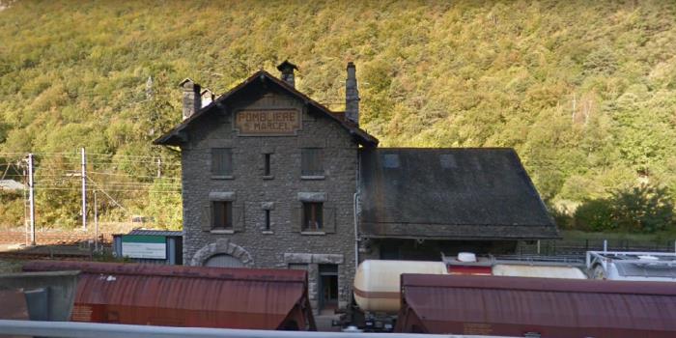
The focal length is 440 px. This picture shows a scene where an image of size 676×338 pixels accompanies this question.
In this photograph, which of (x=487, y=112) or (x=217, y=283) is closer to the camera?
(x=217, y=283)

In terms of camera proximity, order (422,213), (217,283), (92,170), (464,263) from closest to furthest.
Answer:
(217,283)
(464,263)
(422,213)
(92,170)

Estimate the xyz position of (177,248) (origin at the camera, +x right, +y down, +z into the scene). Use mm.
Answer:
(-7474, 3703, 20391)

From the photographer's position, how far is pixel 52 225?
141 ft

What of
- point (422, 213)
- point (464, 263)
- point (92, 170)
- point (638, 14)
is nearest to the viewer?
point (464, 263)

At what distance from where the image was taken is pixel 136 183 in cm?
4734

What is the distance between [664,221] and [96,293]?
30688 mm

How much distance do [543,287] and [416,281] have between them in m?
2.88

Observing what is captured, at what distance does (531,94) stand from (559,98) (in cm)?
306

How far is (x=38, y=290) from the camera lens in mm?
2764

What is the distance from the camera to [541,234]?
16359 mm

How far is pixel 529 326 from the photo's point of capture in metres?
9.80

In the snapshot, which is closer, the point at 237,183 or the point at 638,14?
the point at 237,183

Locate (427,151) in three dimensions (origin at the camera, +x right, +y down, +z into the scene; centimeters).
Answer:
(430, -86, 2114)

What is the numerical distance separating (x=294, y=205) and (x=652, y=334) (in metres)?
12.4

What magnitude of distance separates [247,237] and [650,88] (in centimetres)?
4871

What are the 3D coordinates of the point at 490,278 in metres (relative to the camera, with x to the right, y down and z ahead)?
(3.65, 2.63, 10.53)

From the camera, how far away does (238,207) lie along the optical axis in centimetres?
1847

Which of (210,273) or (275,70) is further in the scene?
(275,70)

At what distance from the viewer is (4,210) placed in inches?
1718

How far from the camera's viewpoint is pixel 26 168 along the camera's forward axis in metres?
49.4

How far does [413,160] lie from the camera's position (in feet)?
67.8

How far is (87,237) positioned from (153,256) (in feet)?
57.4
